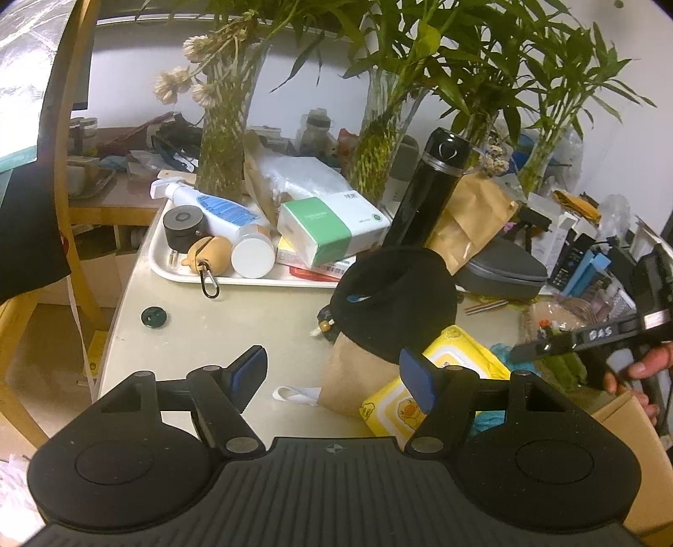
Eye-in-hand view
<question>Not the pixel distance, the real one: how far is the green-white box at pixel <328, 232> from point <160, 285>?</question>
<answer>0.226 meters</answer>
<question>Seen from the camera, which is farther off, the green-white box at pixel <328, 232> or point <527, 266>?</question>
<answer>point <527, 266></answer>
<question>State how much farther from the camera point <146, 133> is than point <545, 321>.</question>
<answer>0.225 meters</answer>
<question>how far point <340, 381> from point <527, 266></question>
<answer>0.428 meters</answer>
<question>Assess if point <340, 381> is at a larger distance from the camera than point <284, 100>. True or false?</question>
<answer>false</answer>
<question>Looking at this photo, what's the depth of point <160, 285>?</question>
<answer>0.350 meters</answer>
